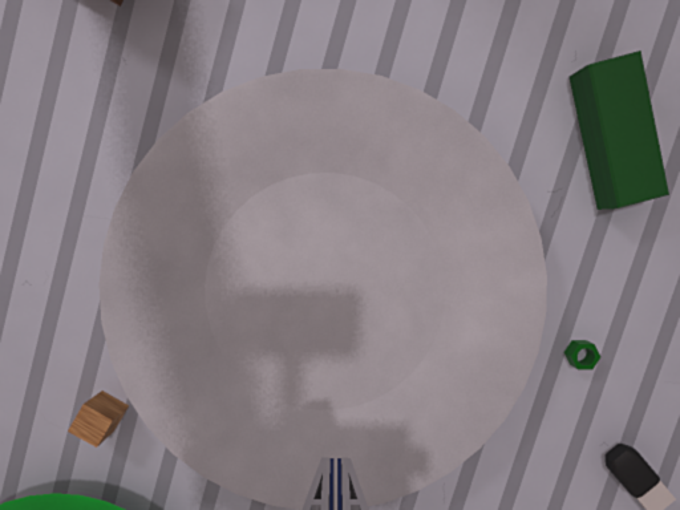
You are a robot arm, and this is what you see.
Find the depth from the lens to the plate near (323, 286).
It's 246 millimeters away.

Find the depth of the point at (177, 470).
It's 258 millimeters away.

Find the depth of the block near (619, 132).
It's 224 millimeters away.

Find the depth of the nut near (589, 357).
It's 251 millimeters away.

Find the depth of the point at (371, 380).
It's 251 millimeters away.

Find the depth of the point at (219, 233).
It's 242 millimeters away.

